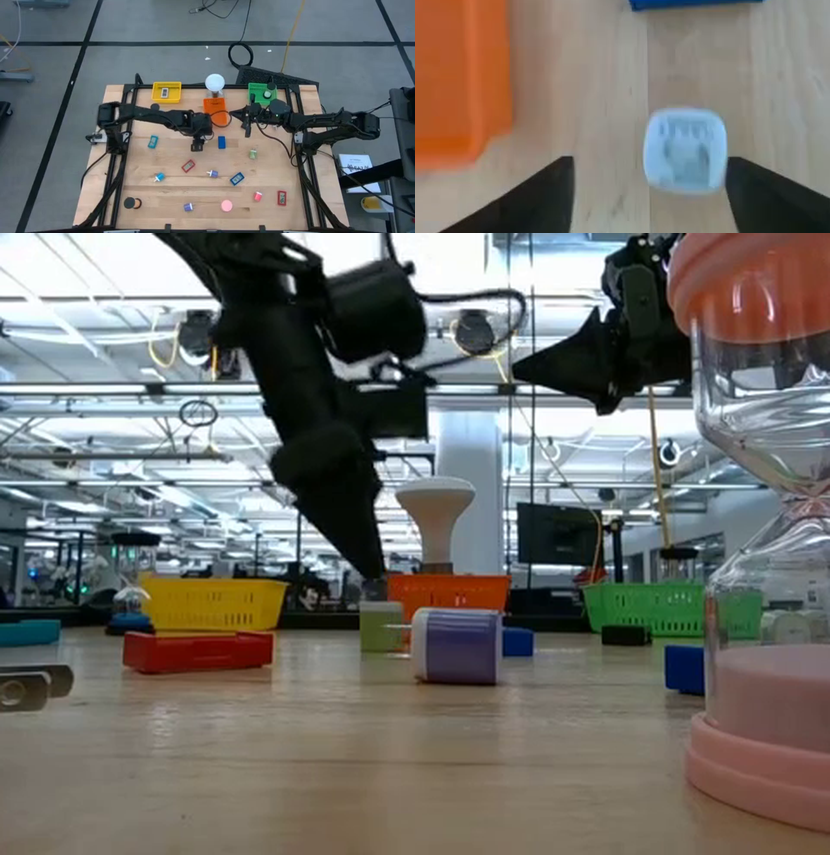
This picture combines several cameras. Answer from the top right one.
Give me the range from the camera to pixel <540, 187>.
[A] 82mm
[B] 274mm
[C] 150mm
[A] 82mm
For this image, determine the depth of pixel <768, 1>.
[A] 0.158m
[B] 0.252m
[A] 0.158m
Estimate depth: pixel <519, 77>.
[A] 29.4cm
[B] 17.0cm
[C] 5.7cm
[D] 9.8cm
[B] 17.0cm
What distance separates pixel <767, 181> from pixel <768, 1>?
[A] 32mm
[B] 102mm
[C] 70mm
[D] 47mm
[B] 102mm
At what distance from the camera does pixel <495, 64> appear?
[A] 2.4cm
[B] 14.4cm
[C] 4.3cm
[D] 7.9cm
[B] 14.4cm
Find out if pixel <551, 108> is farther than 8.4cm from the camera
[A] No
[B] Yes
[B] Yes
